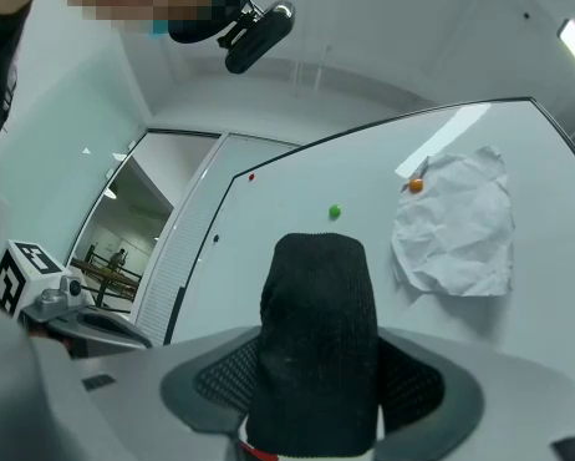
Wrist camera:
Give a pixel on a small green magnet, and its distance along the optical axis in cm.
332,213, 41.6cm
